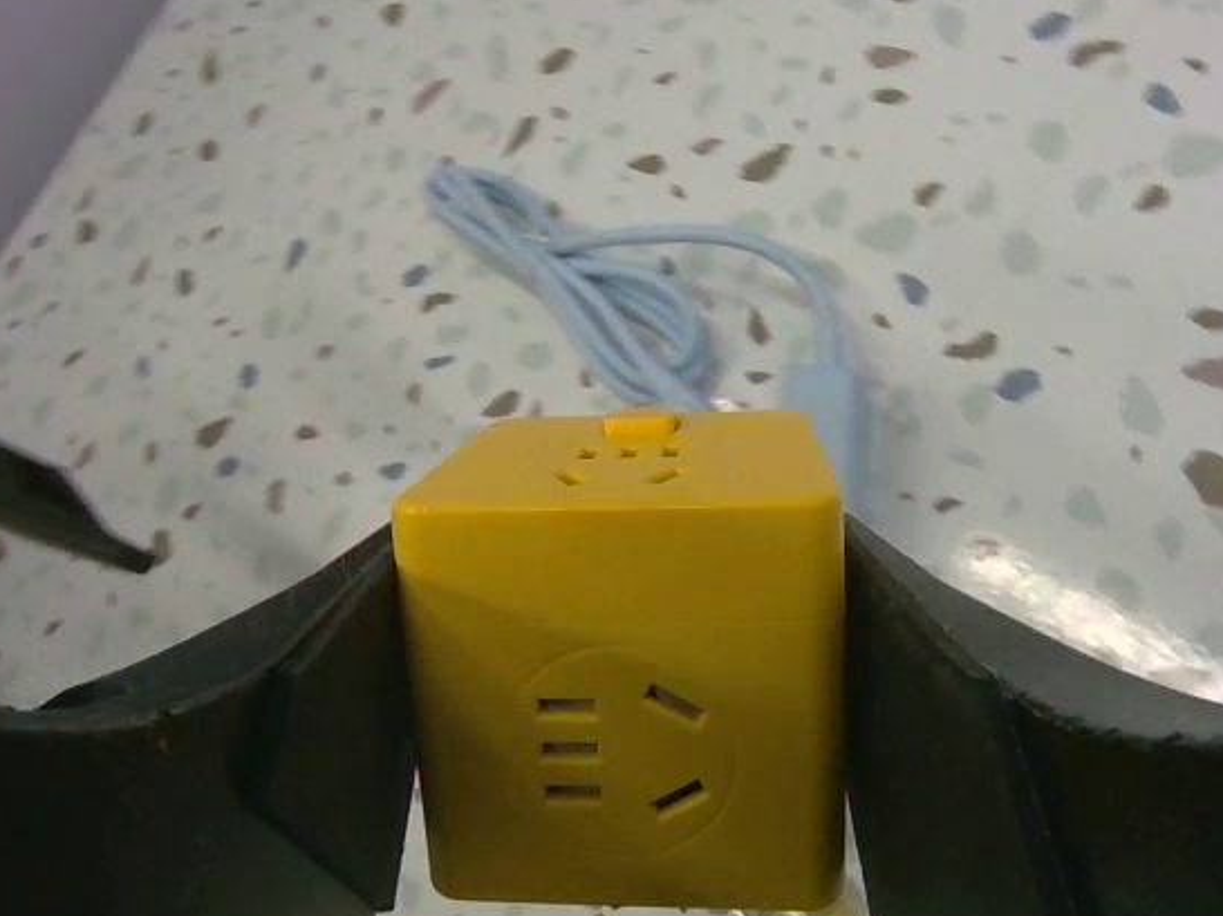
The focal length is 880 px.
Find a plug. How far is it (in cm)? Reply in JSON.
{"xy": [623, 581], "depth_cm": 10.8}
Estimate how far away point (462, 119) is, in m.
0.475
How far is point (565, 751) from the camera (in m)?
0.112
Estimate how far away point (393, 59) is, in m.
0.509
